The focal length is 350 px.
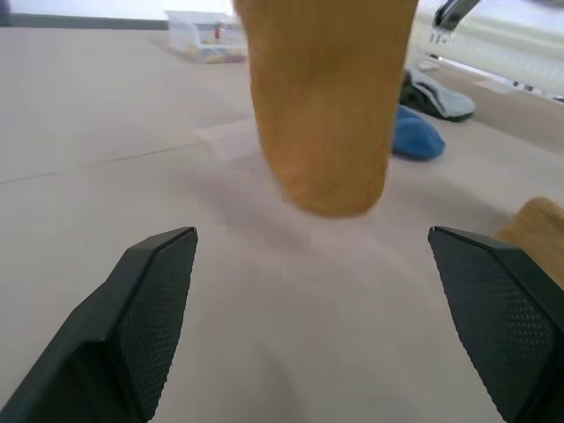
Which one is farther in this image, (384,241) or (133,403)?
(384,241)

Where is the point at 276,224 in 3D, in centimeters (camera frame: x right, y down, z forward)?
(-0.4, 0.6, 22.3)

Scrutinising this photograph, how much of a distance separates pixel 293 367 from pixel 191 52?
0.479 metres

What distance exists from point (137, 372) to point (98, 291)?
0.017 m

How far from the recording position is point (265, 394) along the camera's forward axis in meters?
0.131

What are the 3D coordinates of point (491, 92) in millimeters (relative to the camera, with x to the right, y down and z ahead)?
(370, -220, 608)

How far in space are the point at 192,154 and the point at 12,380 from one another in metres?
0.193

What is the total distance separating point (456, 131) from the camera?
42.0 centimetres

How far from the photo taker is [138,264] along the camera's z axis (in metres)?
0.070

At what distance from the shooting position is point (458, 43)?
0.468 m

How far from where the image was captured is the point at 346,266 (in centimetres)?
20.3

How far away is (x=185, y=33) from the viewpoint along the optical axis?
0.488 metres

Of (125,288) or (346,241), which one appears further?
(346,241)

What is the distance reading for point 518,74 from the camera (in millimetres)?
434

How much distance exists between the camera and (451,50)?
0.483 metres

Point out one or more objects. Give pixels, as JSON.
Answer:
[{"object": "hanging sock", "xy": [322, 106]}]

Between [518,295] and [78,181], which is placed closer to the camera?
[518,295]

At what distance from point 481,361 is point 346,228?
0.156m
